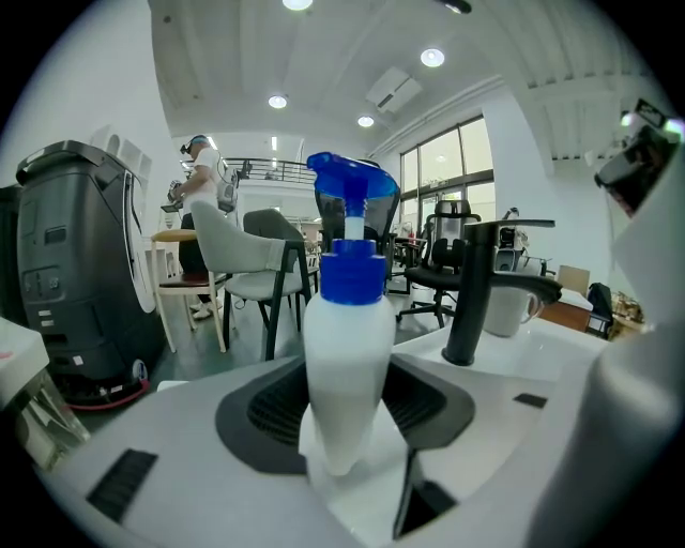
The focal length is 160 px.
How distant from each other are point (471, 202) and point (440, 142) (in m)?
2.348

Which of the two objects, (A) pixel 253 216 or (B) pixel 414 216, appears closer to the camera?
(A) pixel 253 216

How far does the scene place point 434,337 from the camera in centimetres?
22.8

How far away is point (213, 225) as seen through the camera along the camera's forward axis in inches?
17.66

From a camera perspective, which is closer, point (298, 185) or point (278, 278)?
point (278, 278)

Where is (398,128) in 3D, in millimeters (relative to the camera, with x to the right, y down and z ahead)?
(1909, -5000, 4251)

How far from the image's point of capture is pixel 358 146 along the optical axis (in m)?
5.245

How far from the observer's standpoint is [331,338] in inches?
2.77

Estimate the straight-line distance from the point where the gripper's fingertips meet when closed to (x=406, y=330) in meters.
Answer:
1.207

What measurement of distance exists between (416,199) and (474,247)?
231.82 inches

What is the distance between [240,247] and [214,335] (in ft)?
2.871

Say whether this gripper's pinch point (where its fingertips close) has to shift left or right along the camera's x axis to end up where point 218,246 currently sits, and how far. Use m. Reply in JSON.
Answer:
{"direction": "left", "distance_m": 0.439}

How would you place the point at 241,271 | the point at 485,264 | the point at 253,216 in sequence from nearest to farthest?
the point at 485,264
the point at 241,271
the point at 253,216

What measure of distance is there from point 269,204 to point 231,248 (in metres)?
5.475

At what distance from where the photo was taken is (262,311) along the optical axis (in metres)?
1.048

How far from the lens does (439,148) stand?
3.865 metres

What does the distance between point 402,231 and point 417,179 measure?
6.346 feet

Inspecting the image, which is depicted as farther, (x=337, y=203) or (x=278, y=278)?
(x=337, y=203)

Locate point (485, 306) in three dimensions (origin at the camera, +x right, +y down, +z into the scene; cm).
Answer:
(17.1, 3.9, 15.5)

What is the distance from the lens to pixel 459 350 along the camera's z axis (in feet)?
0.559

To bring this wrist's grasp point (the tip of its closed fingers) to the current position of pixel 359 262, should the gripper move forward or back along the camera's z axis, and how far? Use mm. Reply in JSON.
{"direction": "back", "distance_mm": 41}

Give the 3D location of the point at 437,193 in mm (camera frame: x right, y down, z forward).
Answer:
(2867, -2481, 4202)

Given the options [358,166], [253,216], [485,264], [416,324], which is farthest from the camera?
[416,324]

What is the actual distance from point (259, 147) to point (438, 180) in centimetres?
615.2

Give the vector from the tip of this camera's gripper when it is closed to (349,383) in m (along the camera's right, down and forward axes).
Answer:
(-0.005, 0.002, -0.038)

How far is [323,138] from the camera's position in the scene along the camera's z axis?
491.5 centimetres

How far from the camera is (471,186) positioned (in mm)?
3279
